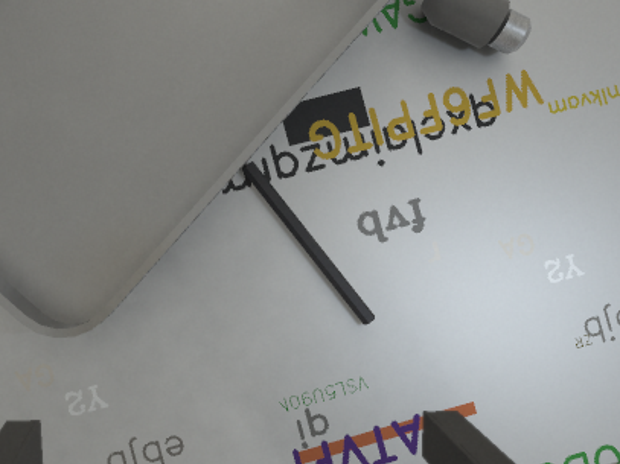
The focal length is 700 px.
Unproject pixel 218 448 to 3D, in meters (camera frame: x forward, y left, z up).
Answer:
(0.288, 0.039, -0.091)

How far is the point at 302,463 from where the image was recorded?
0.296 m

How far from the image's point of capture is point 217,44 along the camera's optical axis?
30.0 cm

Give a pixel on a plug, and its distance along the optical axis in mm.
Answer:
[474,14], 310 mm

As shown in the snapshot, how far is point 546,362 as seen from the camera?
32.6cm

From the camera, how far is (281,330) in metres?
0.299

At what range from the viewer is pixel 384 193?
1.035 ft

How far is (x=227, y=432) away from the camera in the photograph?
0.949 ft

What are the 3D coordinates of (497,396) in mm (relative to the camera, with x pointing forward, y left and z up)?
(320, -79, -72)

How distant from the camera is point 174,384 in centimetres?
28.6

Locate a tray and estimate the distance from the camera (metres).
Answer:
(81, 72), 0.285 metres

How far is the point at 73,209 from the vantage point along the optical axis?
0.279 metres
